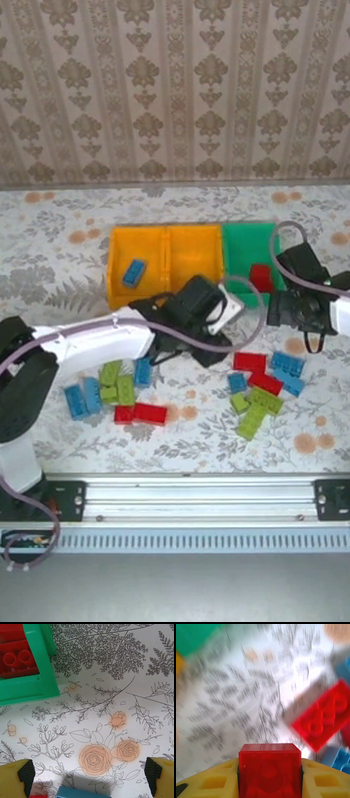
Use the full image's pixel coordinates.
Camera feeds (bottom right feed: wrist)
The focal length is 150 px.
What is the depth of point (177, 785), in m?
0.06
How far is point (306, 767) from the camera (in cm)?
7.7
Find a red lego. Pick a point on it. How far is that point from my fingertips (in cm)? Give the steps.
Where the fingertips would meet: at (269, 766), depth ≈ 9.4 cm
Red lego: at (270, 782), depth ≈ 7.3 cm
Ahead = object depth - fingertip depth = 7.3 - 9.4 = -2.1 cm
Right of the fingertips ≈ 0.0 cm
Down from the fingertips ≈ 0.0 cm
Total distance = √(ahead² + right² + down²) = √((-2.1)² + 0.0² + 0.0²) = 2.1 cm
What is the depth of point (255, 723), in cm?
14.9
